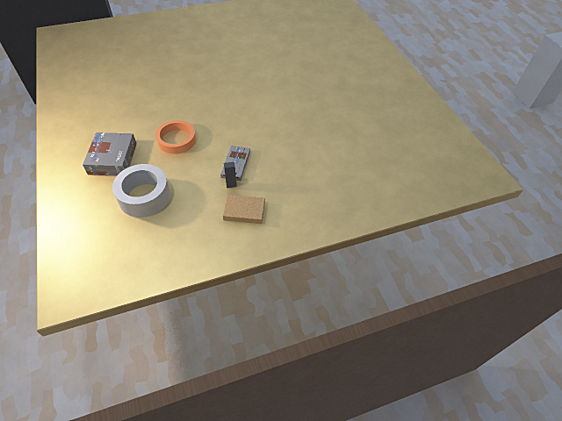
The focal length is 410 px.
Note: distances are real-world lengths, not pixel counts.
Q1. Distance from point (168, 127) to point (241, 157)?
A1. roughly 21.5 cm

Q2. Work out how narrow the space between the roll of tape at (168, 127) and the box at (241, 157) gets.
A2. roughly 9.4 cm

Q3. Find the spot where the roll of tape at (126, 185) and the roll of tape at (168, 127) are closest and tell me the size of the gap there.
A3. roughly 8.5 cm

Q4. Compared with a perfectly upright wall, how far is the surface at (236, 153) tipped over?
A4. roughly 90 deg

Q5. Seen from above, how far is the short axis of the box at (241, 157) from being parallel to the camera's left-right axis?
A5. roughly 8 deg

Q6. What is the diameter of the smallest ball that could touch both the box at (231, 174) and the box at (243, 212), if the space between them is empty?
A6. roughly 3.1 cm

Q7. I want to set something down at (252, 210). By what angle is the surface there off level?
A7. roughly 0 deg

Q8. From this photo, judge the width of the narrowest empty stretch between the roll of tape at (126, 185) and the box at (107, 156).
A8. roughly 2.5 cm

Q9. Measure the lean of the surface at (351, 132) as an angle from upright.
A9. roughly 90 deg

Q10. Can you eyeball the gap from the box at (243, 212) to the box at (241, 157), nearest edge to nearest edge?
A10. roughly 5.5 cm

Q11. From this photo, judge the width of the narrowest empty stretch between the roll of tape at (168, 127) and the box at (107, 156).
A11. roughly 5.0 cm

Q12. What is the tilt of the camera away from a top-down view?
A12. roughly 37 deg

